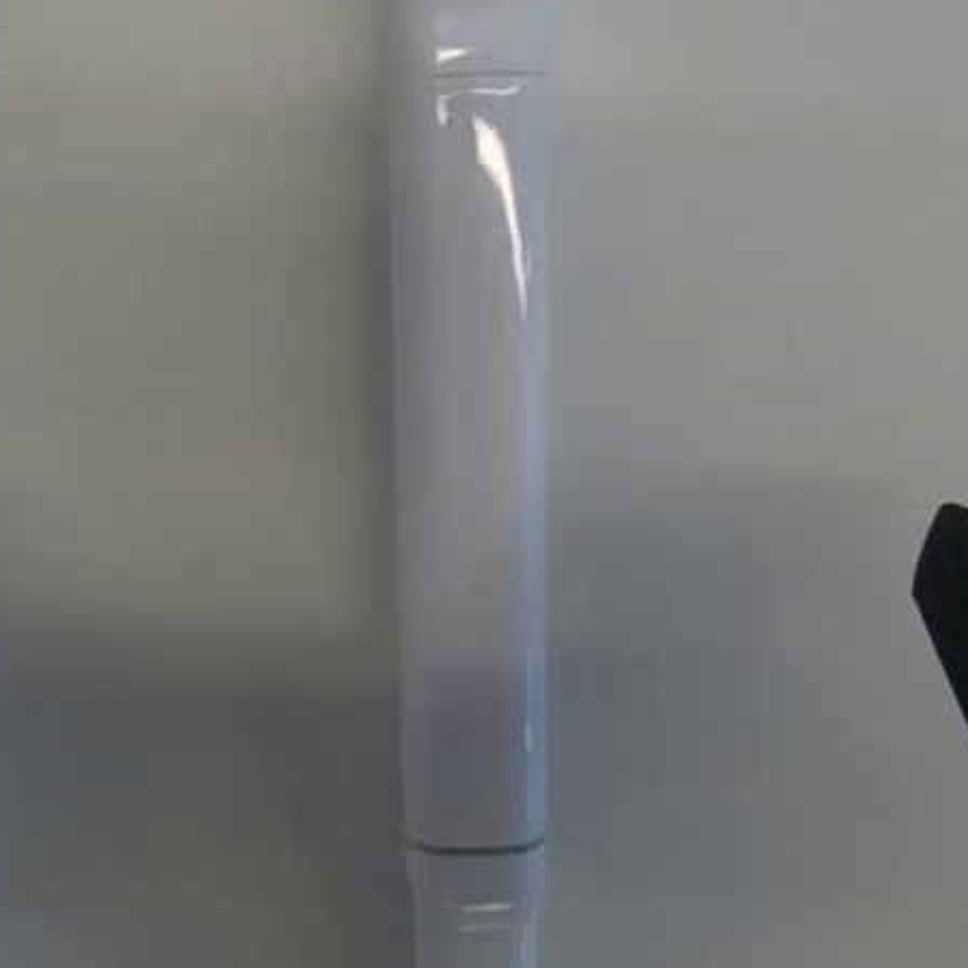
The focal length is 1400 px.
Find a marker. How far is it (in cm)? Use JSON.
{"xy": [472, 772], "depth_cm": 15.5}
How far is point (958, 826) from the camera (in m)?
0.168
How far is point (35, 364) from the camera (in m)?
0.158
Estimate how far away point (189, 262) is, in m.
0.154
